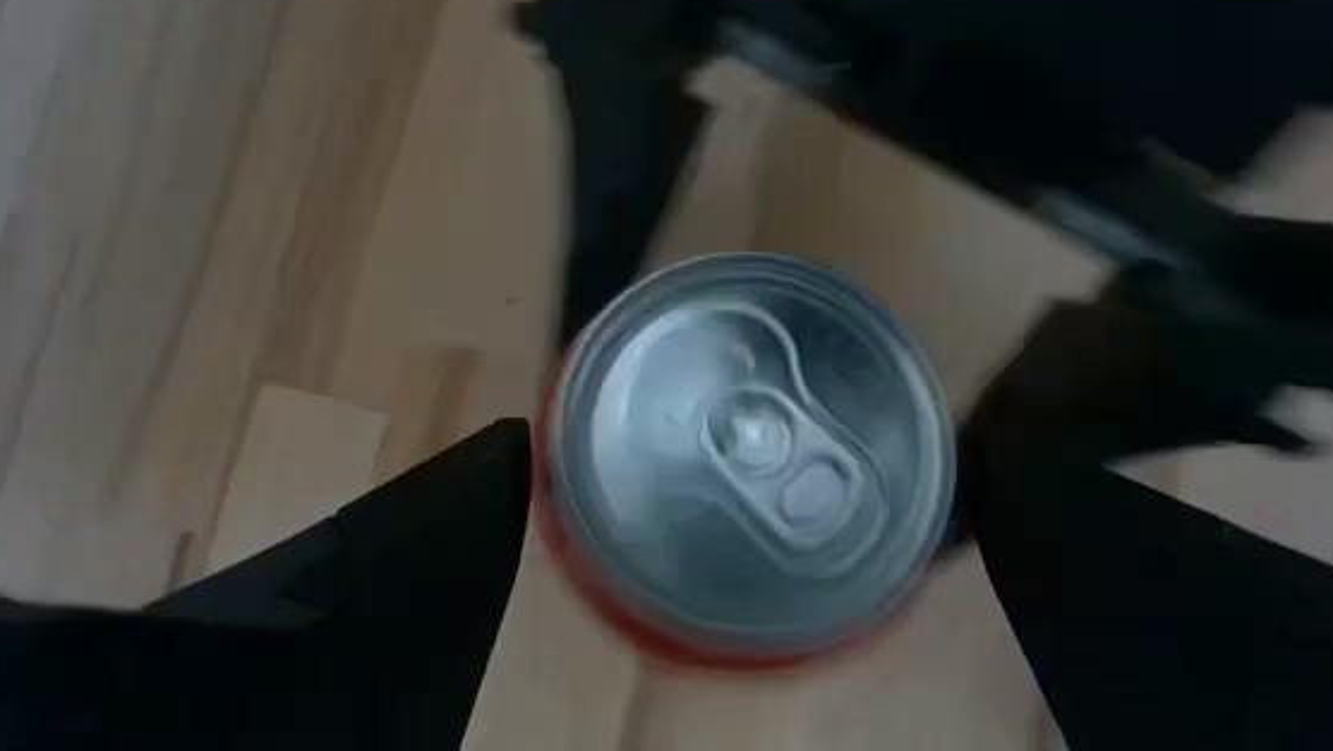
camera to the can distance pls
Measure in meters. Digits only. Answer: 0.091
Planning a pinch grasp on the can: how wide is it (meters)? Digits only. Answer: 0.049
